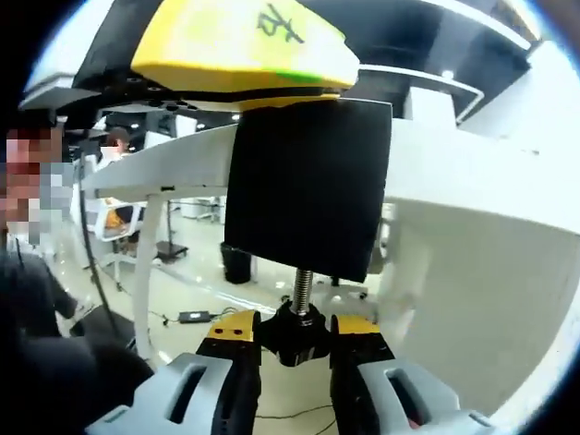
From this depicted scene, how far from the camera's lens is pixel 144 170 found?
0.10m

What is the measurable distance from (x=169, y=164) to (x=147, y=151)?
0.104 ft

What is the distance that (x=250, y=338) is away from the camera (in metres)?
0.07

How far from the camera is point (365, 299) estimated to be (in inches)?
45.54

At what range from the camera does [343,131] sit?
51 millimetres

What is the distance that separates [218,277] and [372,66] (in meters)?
3.31

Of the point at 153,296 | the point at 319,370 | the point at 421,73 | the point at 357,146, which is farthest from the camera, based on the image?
the point at 421,73

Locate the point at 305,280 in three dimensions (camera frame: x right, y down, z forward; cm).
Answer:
(0.7, 2.8, 8.4)

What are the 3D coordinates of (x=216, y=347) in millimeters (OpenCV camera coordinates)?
(-32, 54, 64)

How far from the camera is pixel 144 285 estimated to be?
51.3 cm

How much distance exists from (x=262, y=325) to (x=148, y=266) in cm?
64.2

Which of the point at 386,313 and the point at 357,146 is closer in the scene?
the point at 357,146

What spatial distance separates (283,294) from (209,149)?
1347 mm

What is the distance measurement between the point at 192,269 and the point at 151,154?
1.71m

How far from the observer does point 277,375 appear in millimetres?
601

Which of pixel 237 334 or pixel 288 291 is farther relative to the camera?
pixel 288 291

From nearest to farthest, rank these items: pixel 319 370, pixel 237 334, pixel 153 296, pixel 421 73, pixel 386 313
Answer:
pixel 237 334 → pixel 319 370 → pixel 386 313 → pixel 153 296 → pixel 421 73

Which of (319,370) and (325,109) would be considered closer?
(325,109)

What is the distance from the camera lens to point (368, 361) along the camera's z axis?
0.177 feet

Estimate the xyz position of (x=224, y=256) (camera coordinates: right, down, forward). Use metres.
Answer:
(-0.491, 0.290, 1.391)

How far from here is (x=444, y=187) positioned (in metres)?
0.04

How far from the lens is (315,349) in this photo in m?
0.08
